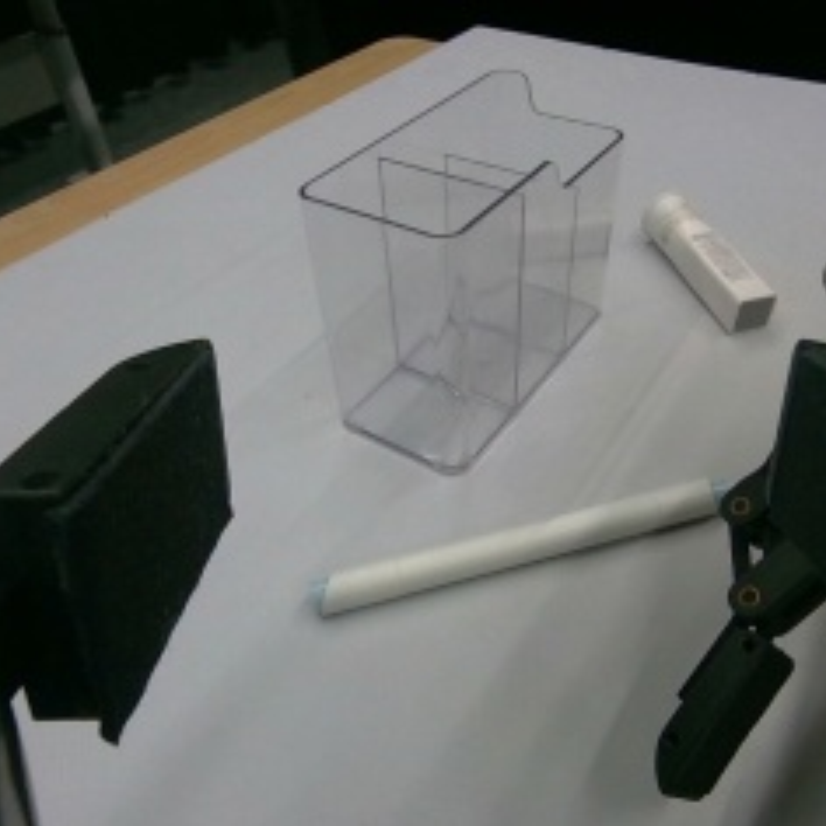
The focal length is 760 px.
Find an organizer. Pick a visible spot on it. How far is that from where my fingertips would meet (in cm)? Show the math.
Where the fingertips would meet: at (481, 387), depth: about 10.8 cm
Organizer: at (418, 320), depth: about 24.8 cm
Ahead = object depth - fingertip depth = 24.8 - 10.8 = 14.0 cm
Right of the fingertips: about -1.4 cm
Down from the fingertips: about -2.8 cm
Distance = sqrt(ahead^2 + right^2 + down^2) = sqrt(14.0^2 + (-1.4)^2 + (-2.8)^2) = 14.3 cm
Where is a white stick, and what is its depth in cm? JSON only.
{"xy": [393, 579], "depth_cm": 24.6}
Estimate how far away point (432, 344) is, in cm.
25.1
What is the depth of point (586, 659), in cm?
23.4
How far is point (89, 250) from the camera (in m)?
0.42
